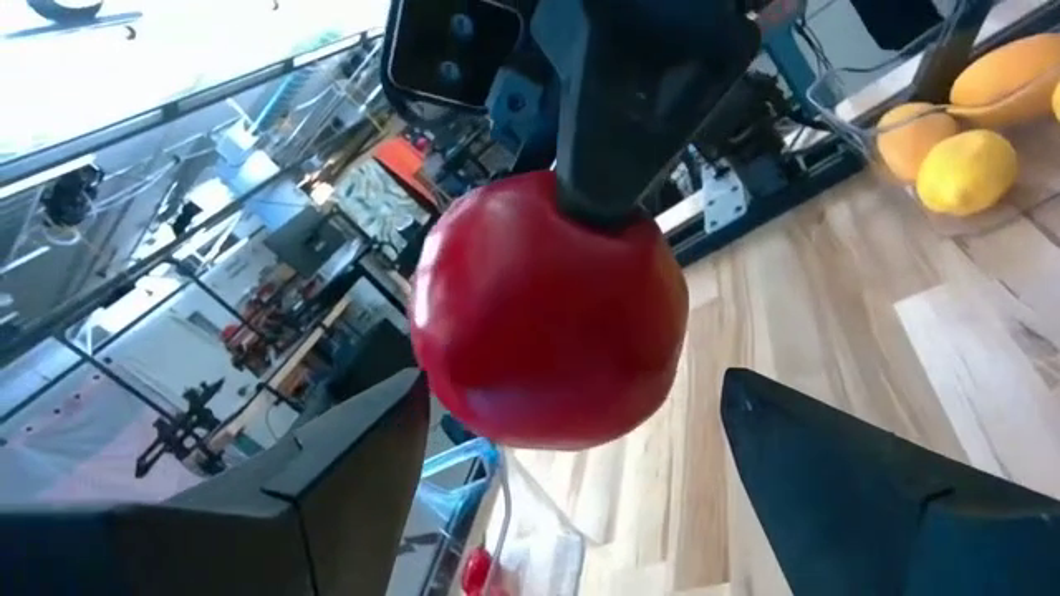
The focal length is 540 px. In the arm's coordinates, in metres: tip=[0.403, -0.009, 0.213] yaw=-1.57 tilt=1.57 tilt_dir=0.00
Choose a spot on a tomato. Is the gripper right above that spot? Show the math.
Tomato: pixel (547, 315)
Where the gripper would land: below the picture
Offset right in the picture ~ 0.003 m
Offset up in the picture ~ 0.008 m
Picture right, in the arm's axes = (cos(yaw), sin(yaw)) = (cos(-1.57), sin(-1.57)) = (0.001, -1.000)
Picture up, in the arm's axes = (-sin(yaw), cos(yaw)) = (1.000, 0.001)
Move = offset right * picture right + offset up * picture up = 0.003 * (0.001, -1.000) + 0.008 * (1.000, 0.001) = (0.008, -0.003) m
New position = tip + move = (0.403, -0.009) + (0.008, -0.003) = (0.411, -0.012) m
Length of the move = sqrt(0.008**2 + (-0.003)**2) = 0.009 m
Lined up (within 0.02 m)? 0.009 < 0.02, so yes
